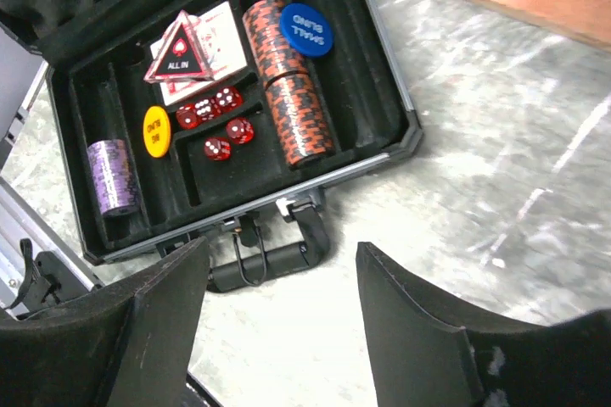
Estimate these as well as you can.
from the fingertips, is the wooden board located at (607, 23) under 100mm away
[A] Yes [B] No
[B] No
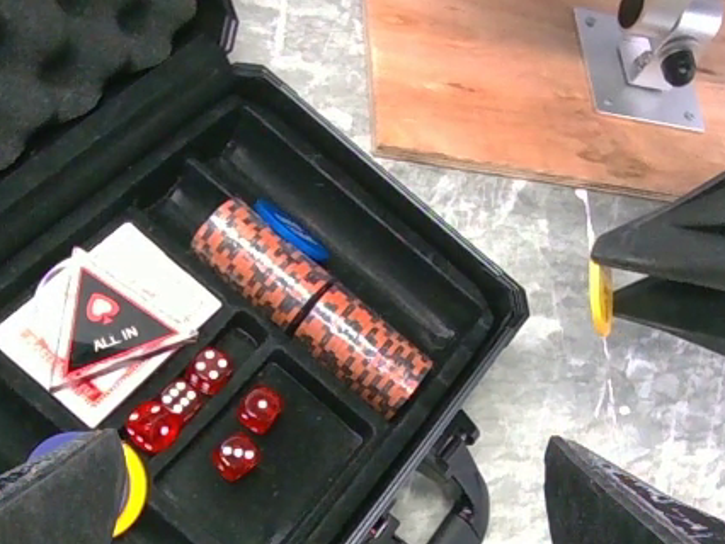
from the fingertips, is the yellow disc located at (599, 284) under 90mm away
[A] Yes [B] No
[B] No
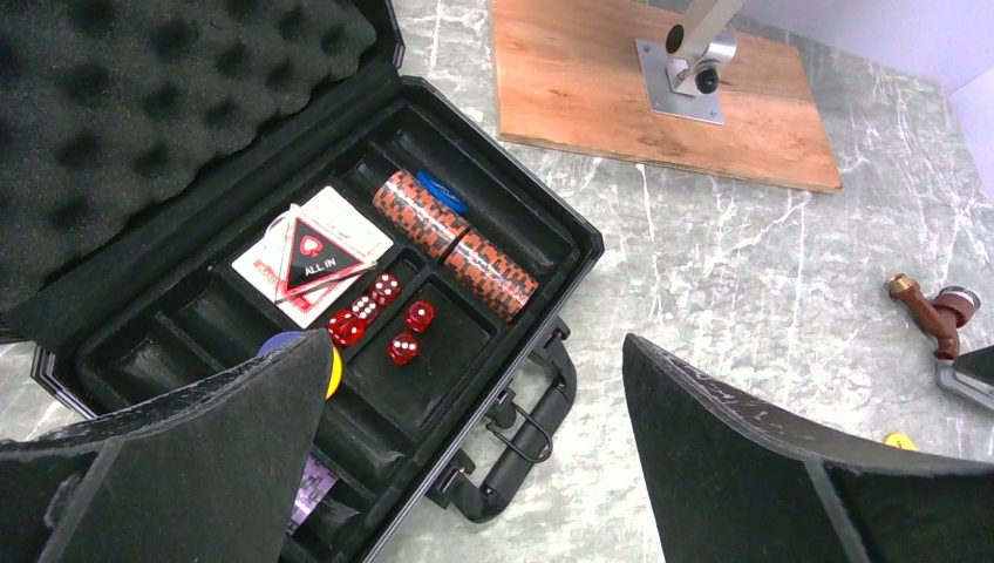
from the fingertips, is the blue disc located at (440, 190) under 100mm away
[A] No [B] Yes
[A] No
